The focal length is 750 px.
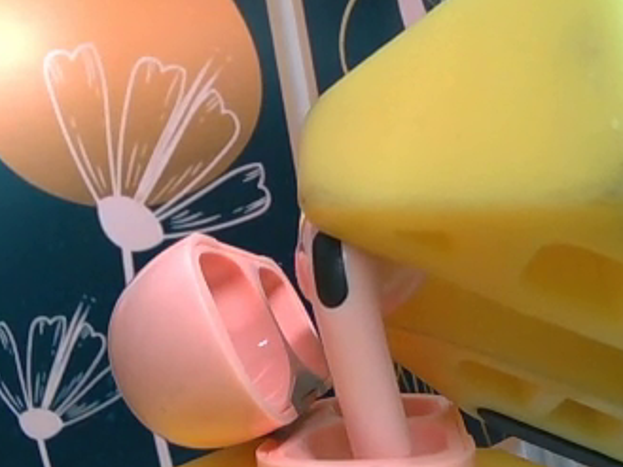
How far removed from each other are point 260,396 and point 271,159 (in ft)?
2.038

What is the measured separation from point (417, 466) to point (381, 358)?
0.013 meters

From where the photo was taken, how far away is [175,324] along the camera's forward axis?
0.252 feet

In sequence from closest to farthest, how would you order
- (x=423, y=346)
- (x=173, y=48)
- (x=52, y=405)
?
(x=423, y=346) → (x=52, y=405) → (x=173, y=48)

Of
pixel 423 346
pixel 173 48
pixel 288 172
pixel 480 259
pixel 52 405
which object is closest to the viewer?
pixel 480 259

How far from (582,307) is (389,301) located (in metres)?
0.023

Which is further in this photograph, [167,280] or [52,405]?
[52,405]

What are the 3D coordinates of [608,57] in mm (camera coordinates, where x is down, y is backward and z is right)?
(-14, -57, 24)

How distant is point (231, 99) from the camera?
0.673 m

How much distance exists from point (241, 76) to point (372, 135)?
2.064ft

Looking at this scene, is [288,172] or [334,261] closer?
[334,261]

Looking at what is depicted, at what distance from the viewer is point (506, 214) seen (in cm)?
6.0

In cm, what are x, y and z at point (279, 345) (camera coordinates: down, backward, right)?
(1.4, -9.5, -0.4)

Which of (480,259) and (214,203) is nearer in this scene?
(480,259)

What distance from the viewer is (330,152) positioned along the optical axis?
74 mm

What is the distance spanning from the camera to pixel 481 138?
6.3cm

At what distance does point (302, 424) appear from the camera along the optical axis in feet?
0.271

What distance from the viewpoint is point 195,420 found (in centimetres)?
7.8

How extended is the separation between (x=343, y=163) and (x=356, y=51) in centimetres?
72.5

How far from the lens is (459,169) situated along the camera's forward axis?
0.063m

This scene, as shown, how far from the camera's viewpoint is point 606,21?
59 mm

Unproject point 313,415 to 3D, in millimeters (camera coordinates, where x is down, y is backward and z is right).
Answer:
(21, -86, 0)
